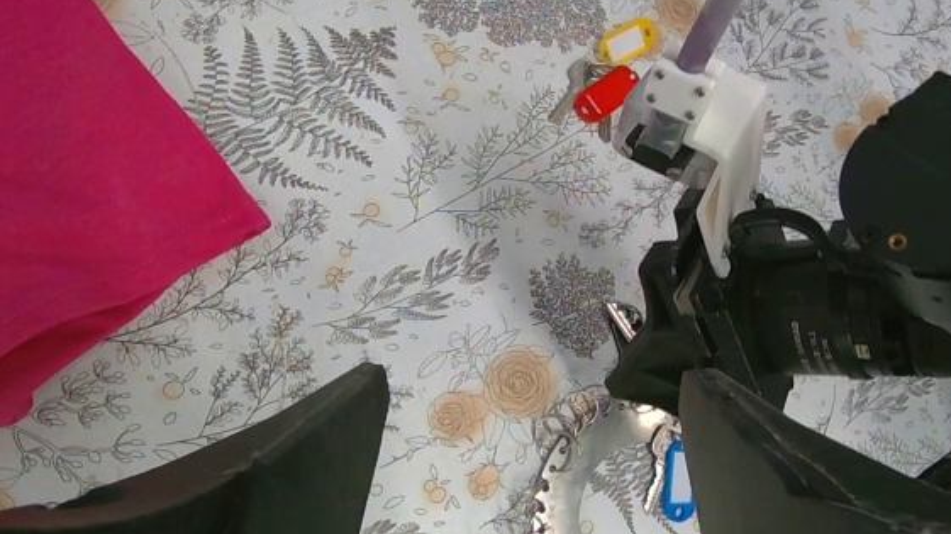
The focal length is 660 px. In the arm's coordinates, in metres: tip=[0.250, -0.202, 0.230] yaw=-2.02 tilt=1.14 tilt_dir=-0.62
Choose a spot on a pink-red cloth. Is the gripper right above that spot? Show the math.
Pink-red cloth: at (119, 197)
Going straight down, the gripper lands at: (396, 423)
Gap right in the image ≈ -0.136 m
Gap up in the image ≈ 0.100 m
Image right, in the arm's axes = (cos(yaw), sin(yaw)) = (cos(-2.02), sin(-2.02)) = (-0.434, -0.901)
Image up, in the arm's axes = (-sin(yaw), cos(yaw)) = (0.901, -0.434)
Move = gap right * image right + gap up * image up = -0.136 * (-0.434, -0.901) + 0.100 * (0.901, -0.434) = (0.149, 0.079) m
New position = tip + move = (0.250, -0.202) + (0.149, 0.079) = (0.399, -0.123) m
Distance to move = sqrt(0.149^2 + 0.079^2) = 0.169 m
Lined up (within 0.02 m)? 0.169 >= 0.02, so no
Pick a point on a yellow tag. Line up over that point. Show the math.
Yellow tag: at (622, 44)
Going straight down, the gripper lands at: (396, 423)
Gap right in the image ≈ 0.132 m
Gap up in the image ≈ 0.246 m
Image right, in the arm's axes = (cos(yaw), sin(yaw)) = (cos(-2.02), sin(-2.02)) = (-0.434, -0.901)
Image up, in the arm's axes = (-sin(yaw), cos(yaw)) = (0.901, -0.434)
Move = gap right * image right + gap up * image up = 0.132 * (-0.434, -0.901) + 0.246 * (0.901, -0.434) = (0.164, -0.226) m
New position = tip + move = (0.250, -0.202) + (0.164, -0.226) = (0.414, -0.428) m
Distance to move = sqrt(0.164^2 + (-0.226)^2) = 0.279 m
Lined up to begin with (within 0.02 m)? 0.279 >= 0.02, so no
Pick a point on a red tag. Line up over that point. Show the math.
Red tag: at (607, 94)
Going straight down, the gripper lands at: (396, 423)
Gap right in the image ≈ 0.120 m
Gap up in the image ≈ 0.208 m
Image right, in the arm's axes = (cos(yaw), sin(yaw)) = (cos(-2.02), sin(-2.02)) = (-0.434, -0.901)
Image up, in the arm's axes = (-sin(yaw), cos(yaw)) = (0.901, -0.434)
Move = gap right * image right + gap up * image up = 0.120 * (-0.434, -0.901) + 0.208 * (0.901, -0.434) = (0.135, -0.198) m
New position = tip + move = (0.250, -0.202) + (0.135, -0.198) = (0.385, -0.400) m
Distance to move = sqrt(0.135^2 + (-0.198)^2) = 0.240 m
Lined up to begin with (within 0.02 m)? 0.240 >= 0.02, so no
